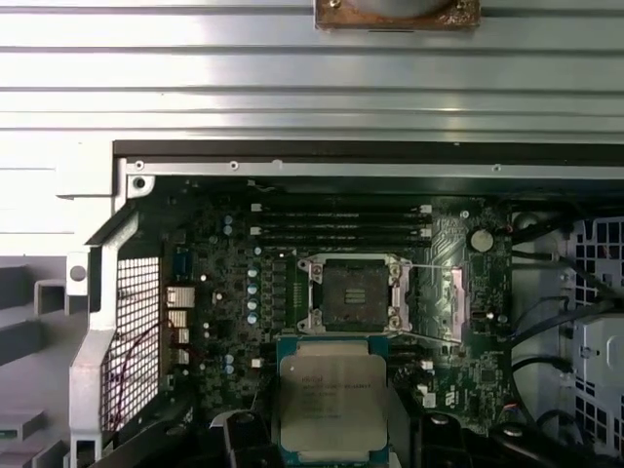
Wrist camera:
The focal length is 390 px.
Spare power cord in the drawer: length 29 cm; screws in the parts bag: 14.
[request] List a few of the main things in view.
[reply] Processor, motherboard, black cables, metal case, gripper
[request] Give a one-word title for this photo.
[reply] Electronics
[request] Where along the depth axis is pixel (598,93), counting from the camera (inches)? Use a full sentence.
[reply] By my estimate, pixel (598,93) is 14.5 in from the camera.
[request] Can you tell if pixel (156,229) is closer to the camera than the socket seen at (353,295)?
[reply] yep
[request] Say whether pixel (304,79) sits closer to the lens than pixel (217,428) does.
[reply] nope
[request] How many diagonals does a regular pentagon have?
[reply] Five diagonals
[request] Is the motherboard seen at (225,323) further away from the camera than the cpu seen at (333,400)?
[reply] yep
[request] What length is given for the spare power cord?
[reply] 29 cm
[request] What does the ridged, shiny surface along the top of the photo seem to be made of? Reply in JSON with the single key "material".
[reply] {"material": "metal"}
